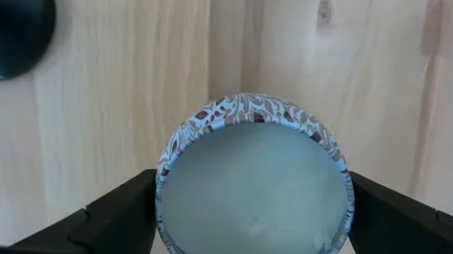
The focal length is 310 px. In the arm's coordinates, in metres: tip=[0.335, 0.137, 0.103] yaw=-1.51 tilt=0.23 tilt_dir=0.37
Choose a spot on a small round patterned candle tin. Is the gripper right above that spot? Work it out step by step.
Small round patterned candle tin: at (250, 198)
Going straight down, the gripper lands at: (251, 183)
Gap right in the picture ≈ -0.001 m
Gap up in the picture ≈ 0.003 m
Picture right, in the arm's axes = (cos(yaw), sin(yaw)) = (cos(-1.51), sin(-1.51)) = (0.061, -0.998)
Picture up, in the arm's axes = (-sin(yaw), cos(yaw)) = (0.998, 0.061)
Move = gap right × picture right + gap up × picture up = -0.001 × (0.061, -0.998) + 0.003 × (0.998, 0.061) = (0.003, 0.001) m
Target = tip + move = (0.335, 0.137) + (0.003, 0.001) = (0.338, 0.138) m
Distance to move = √(0.003² + 0.001²) = 0.003 m
Lined up (within 0.02 m)? 0.003 < 0.02, so yes
